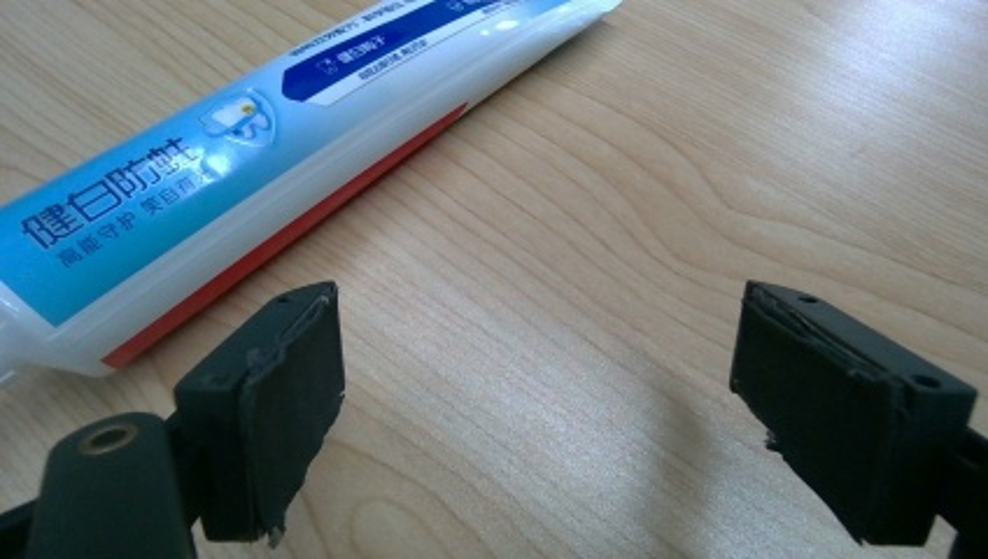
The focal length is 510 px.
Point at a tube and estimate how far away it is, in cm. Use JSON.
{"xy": [220, 175], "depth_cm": 10.9}
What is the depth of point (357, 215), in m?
0.14
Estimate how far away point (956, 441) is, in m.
0.06
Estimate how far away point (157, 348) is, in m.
0.12
